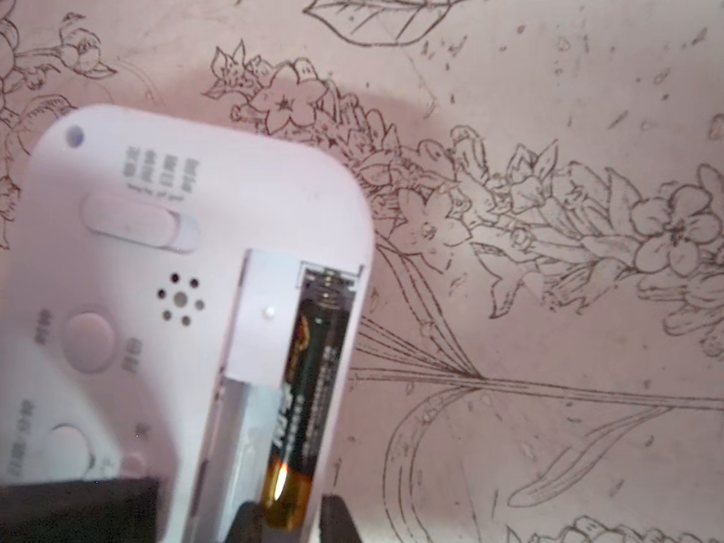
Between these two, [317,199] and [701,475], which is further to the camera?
[701,475]

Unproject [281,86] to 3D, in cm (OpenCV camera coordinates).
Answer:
(-2.5, -5.1, 12.9)

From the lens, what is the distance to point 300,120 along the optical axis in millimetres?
129

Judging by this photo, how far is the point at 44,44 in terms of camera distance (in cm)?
12.9

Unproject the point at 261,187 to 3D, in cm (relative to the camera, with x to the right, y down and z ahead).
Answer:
(-2.0, -1.5, 8.2)

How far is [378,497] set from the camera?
0.420ft

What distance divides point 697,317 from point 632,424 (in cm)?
3.1

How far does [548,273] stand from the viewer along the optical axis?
129 millimetres

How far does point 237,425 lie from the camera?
86 mm

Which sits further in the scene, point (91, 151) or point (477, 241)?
point (477, 241)

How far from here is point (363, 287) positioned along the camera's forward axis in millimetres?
84

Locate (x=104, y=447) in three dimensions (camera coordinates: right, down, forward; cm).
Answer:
(-5.2, 3.3, 8.1)

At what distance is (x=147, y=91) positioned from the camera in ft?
0.423

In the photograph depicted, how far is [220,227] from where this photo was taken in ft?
0.268

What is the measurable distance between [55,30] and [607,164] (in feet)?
0.559

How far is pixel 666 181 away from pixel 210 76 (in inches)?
5.08

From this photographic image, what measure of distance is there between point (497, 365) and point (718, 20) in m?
0.100

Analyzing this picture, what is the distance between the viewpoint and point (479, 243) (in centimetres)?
12.9

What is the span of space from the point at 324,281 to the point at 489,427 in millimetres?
72

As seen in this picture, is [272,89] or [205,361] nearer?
[205,361]

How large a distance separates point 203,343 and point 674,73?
0.443ft
